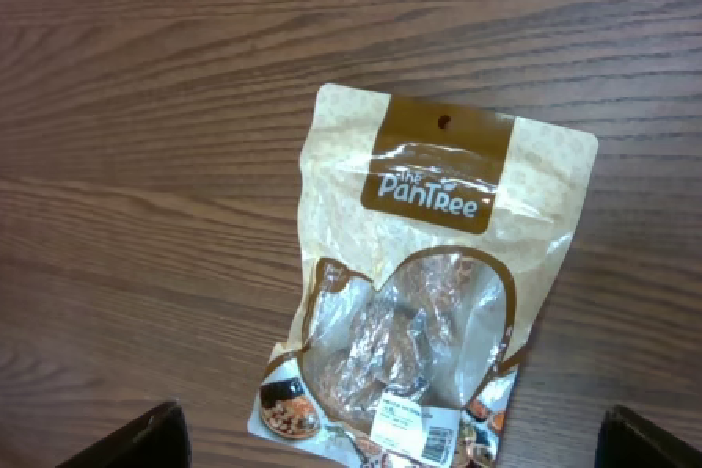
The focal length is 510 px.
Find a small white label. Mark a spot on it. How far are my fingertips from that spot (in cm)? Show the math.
Where the fingertips would meet: at (388, 432), depth ≈ 9.5 cm
Small white label: at (413, 431), depth ≈ 29.3 cm
Forward = object depth - fingertip depth = 29.3 - 9.5 = 19.8 cm
Right of the fingertips ≈ 1.4 cm
Down from the fingertips ≈ 7.2 cm
Total distance = √(forward² + right² + down²) = √(19.8² + 1.4² + 7.2²) = 21.1 cm
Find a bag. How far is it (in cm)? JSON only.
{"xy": [442, 198], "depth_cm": 27.2}
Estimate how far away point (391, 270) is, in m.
0.287
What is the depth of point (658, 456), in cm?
7.4
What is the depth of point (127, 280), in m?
0.403
